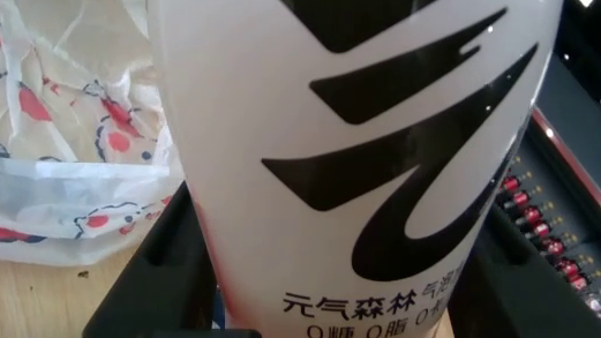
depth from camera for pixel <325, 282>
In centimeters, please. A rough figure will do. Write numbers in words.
seven centimetres
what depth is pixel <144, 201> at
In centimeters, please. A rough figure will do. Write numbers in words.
twenty-three centimetres
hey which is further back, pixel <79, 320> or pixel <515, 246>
pixel <79, 320>
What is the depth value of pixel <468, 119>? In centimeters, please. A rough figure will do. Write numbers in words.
five centimetres
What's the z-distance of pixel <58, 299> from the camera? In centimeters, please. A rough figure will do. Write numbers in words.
nineteen centimetres
